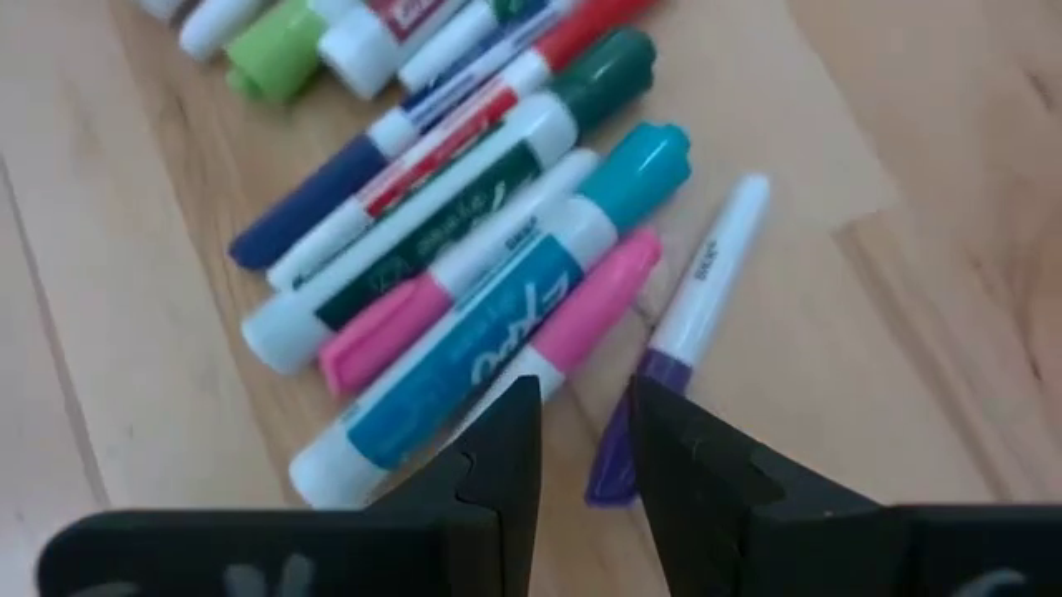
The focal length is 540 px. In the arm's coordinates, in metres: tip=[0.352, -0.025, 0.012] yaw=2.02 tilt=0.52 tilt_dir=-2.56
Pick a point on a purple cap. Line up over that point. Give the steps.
Purple cap: pixel (667, 368)
Going straight down, the gripper lands at: (583, 391)
Error right in the picture ≈ 0.019 m
Error up in the picture ≈ 0.005 m
Picture right, in the arm's axes = (cos(yaw), sin(yaw)) = (cos(2.02), sin(2.02)) = (-0.434, 0.901)
Picture up, in the arm's axes = (-sin(yaw), cos(yaw)) = (-0.901, -0.434)
Move = error right × picture right + error up × picture up = 0.019 × (-0.434, 0.901) + 0.005 × (-0.901, -0.434) = (-0.013, 0.015) m
Goal = tip + move = (0.352, -0.025) + (-0.013, 0.015) = (0.339, -0.010) m
Length of the move = √((-0.013)² + 0.015²) = 0.01985 m
Lined up before moving (within 0.02 m)? 0.01985 < 0.02, so yes
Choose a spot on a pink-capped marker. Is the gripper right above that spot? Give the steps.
Pink-capped marker: pixel (583, 324)
Going straight down, the gripper lands at: (583, 391)
Error right in the picture ≈ 0.000 m
Error up in the picture ≈ 0.016 m
Picture right, in the arm's axes = (cos(yaw), sin(yaw)) = (cos(2.02), sin(2.02)) = (-0.434, 0.901)
Picture up, in the arm's axes = (-sin(yaw), cos(yaw)) = (-0.901, -0.434)
Move = error right × picture right + error up × picture up = 0.000 × (-0.434, 0.901) + 0.016 × (-0.901, -0.434) = (-0.014, -0.007) m
Goal = tip + move = (0.352, -0.025) + (-0.014, -0.007) = (0.338, -0.032) m
Length of the move = √((-0.014)² + (-0.007)²) = 0.016 m
Lined up (within 0.02 m)? 0.016 < 0.02, so yes
